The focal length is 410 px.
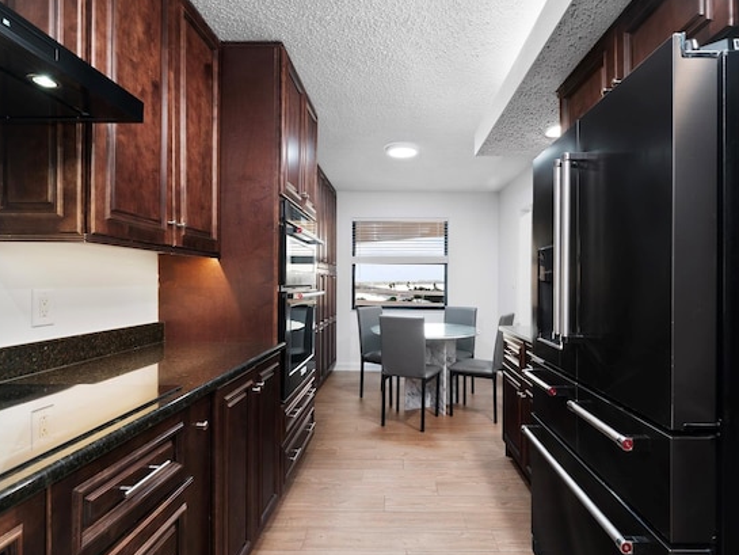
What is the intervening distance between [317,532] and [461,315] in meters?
2.93

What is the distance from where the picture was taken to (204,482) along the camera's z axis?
140 centimetres

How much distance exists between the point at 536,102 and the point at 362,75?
103cm

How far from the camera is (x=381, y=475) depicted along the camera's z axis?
8.65ft

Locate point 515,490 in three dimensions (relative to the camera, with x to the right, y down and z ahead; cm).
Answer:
(89, 129, 243)

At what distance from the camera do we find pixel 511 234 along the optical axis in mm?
5009

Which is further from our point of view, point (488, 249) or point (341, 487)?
point (488, 249)

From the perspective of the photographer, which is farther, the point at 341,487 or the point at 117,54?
the point at 341,487

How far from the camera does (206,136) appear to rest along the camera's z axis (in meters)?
2.04

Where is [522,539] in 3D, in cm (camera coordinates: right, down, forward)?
(76, 130, 198)

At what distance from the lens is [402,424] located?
3529 mm

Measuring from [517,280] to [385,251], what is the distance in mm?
1834

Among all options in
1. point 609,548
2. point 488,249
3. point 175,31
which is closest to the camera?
point 609,548

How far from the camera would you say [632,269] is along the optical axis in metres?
1.08

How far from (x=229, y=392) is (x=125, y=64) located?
1207mm

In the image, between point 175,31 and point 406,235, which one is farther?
point 406,235

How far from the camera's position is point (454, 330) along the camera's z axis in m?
3.86

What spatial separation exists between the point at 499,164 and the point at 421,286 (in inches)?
83.0

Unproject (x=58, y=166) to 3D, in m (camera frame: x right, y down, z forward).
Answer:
(-0.94, -0.34, 1.29)

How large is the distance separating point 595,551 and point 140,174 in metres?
1.99

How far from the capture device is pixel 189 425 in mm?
1299

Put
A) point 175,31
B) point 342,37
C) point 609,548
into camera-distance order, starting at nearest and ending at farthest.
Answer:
point 609,548 → point 175,31 → point 342,37

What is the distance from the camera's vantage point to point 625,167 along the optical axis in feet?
3.65
